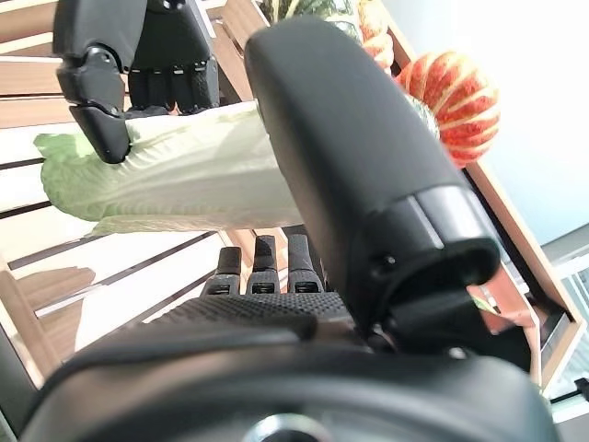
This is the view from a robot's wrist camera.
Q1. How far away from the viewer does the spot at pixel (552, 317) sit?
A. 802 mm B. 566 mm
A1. B. 566 mm

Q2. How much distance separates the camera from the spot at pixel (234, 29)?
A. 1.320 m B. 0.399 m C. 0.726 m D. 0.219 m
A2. B. 0.399 m

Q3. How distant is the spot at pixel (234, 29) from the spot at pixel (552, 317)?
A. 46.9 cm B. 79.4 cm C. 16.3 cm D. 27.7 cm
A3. B. 79.4 cm

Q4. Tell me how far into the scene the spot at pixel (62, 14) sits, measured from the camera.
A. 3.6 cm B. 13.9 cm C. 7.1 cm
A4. B. 13.9 cm

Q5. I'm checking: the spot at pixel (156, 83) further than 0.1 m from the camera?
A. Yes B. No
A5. A. Yes

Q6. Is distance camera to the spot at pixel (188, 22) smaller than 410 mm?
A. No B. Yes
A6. B. Yes

